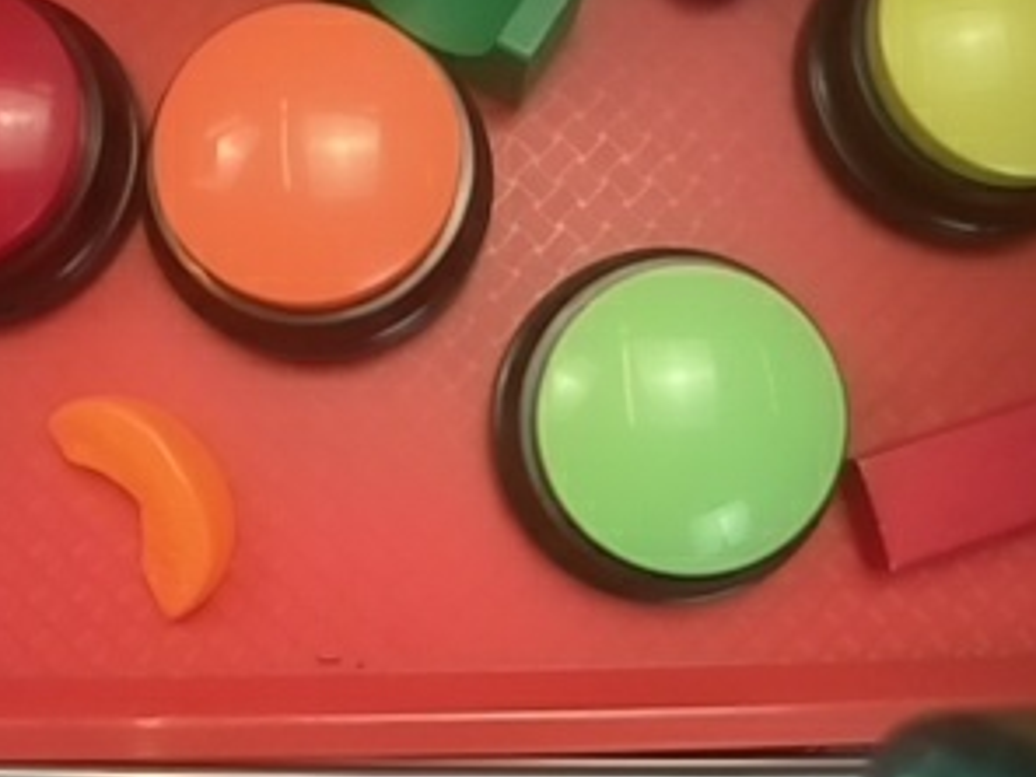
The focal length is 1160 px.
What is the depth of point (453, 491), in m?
0.29
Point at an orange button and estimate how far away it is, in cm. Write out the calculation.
Position in the image: (313, 173)
Edges: (154, 126), (463, 187)
Apparent size = √((463 − 154)² + (187 − 126)²) = 315 px
Physical size ≈ 7.0 cm
Depth = focal length × physical size ÷ apparent size = 1160 × 7.0 ÷ 315 = 25.8 cm
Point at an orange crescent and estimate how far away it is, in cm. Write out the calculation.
Position in the image: (155, 502)
Edges: (99, 396), (218, 585)
Apparent size = √((218 − 99)² + (585 − 396)²) = 223 px
Physical size ≈ 5.4 cm
Depth = focal length × physical size ÷ apparent size = 1160 × 5.4 ÷ 223 = 28.1 cm
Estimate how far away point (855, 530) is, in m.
0.29
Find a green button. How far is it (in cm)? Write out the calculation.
Position in the image: (684, 421)
Edges: (691, 257), (691, 579)
Apparent size = 579 − 257 = 322 px
Physical size ≈ 7.3 cm
Depth = focal length × physical size ÷ apparent size = 1160 × 7.3 ÷ 322 = 26.3 cm
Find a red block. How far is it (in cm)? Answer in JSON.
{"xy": [1027, 463], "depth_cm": 28.3}
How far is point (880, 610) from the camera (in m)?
0.29
